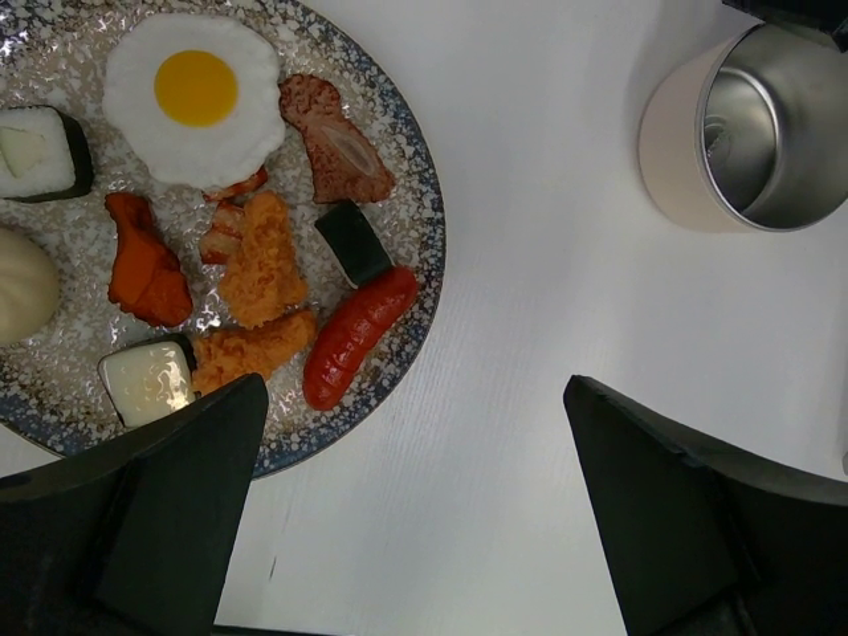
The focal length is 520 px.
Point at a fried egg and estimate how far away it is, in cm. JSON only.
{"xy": [190, 86], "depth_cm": 25.5}
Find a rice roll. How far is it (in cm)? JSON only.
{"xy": [45, 158], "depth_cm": 24.5}
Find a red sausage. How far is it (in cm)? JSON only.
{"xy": [358, 325], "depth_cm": 28.0}
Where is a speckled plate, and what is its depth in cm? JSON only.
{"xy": [57, 43], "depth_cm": 25.6}
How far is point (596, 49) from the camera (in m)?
0.32
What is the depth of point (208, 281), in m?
0.29
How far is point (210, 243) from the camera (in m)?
0.28
